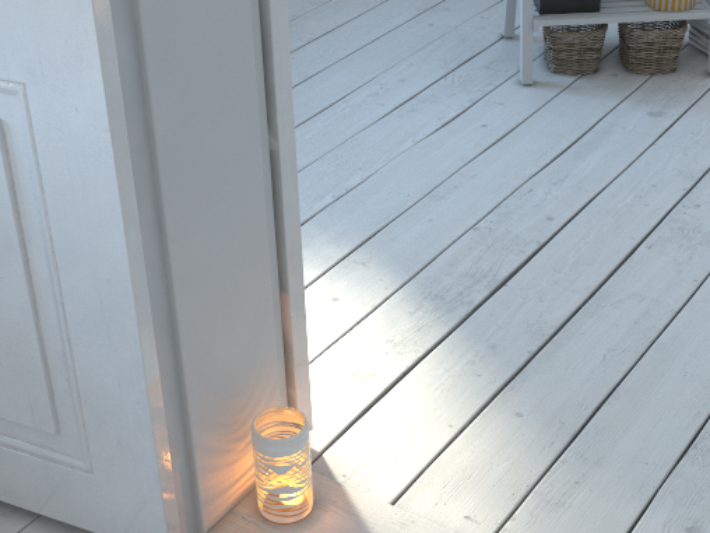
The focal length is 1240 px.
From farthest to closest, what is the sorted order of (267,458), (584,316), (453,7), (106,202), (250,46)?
(453,7)
(584,316)
(267,458)
(250,46)
(106,202)

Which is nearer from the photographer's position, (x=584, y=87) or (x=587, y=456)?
(x=587, y=456)

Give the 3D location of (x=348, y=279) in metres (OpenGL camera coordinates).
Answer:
(-0.01, -0.03, -2.59)

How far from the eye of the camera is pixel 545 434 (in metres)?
2.13

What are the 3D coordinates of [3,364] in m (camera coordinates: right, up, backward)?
(-0.52, -0.14, -1.81)

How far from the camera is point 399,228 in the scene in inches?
109

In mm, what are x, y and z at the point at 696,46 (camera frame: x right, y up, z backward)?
(992, 639, -3646)

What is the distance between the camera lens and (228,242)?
5.82 feet

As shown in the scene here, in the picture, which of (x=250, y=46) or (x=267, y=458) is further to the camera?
(x=267, y=458)

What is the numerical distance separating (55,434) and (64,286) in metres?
0.28

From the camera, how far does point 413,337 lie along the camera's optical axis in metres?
2.39

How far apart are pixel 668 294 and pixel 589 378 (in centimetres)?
35

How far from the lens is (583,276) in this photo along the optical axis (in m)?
2.57

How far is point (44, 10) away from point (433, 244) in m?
1.38

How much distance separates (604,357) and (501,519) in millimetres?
495

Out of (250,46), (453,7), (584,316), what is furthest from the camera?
(453,7)

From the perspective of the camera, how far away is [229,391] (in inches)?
74.0

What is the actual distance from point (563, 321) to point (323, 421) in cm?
55

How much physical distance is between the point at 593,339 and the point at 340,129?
3.66 feet

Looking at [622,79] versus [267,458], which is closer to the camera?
[267,458]

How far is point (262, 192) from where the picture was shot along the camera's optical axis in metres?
1.81

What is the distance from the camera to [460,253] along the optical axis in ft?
8.75

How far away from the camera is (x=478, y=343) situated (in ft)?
7.79
